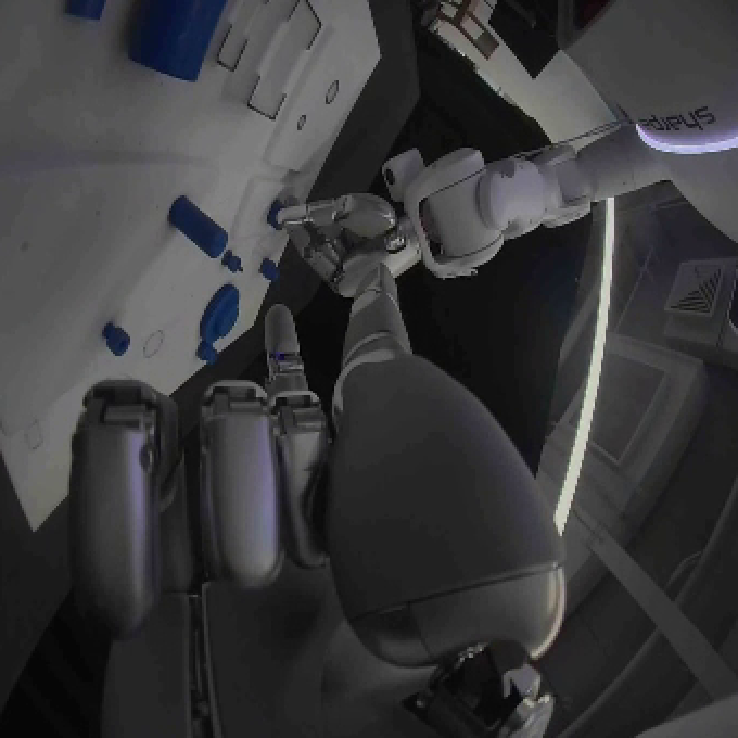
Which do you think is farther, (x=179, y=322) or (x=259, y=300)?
(x=259, y=300)

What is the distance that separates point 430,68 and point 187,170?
184.0cm

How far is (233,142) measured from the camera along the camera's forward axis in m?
0.169

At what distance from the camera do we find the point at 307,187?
1.136 ft

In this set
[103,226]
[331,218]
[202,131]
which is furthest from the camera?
[331,218]

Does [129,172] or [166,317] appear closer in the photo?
[129,172]

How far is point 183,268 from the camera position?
0.186 m

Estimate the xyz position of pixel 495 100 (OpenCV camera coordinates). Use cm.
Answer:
(76.2, -125.7, 135.9)

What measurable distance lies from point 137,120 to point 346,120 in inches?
12.51

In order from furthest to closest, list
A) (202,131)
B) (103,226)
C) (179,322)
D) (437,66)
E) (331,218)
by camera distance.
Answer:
1. (437,66)
2. (331,218)
3. (179,322)
4. (202,131)
5. (103,226)

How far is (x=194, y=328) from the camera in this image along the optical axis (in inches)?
10.60

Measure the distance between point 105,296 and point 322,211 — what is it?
0.215 meters

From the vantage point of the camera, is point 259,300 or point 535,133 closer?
point 259,300

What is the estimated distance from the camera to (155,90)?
8.7 cm

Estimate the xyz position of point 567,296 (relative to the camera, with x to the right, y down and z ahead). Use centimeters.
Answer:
(103.8, -30.5, 131.3)

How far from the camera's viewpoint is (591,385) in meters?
1.532

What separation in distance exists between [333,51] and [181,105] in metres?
0.159

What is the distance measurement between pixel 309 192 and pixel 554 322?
53.26 inches

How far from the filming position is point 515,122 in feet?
4.472

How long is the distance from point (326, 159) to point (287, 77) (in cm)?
22.0

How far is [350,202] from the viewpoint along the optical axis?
0.273m

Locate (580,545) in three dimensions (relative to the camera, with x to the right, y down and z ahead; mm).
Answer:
(1612, 1049, 1723)

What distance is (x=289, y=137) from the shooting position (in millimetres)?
227
